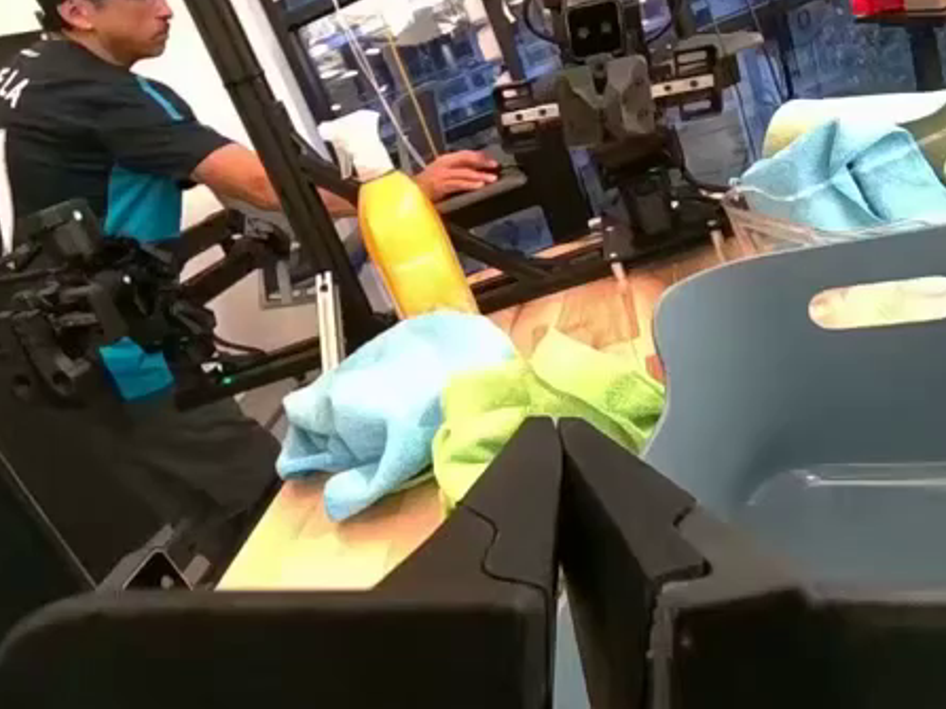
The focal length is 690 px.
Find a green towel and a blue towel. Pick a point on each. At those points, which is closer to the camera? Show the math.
Green towel: pixel (576, 382), depth ≈ 42.5 cm
Blue towel: pixel (365, 415), depth ≈ 49.0 cm
Comparison: 42.5 < 49.0
Answer: green towel
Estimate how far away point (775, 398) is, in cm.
31.3
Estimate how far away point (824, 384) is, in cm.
30.9
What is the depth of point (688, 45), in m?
0.542
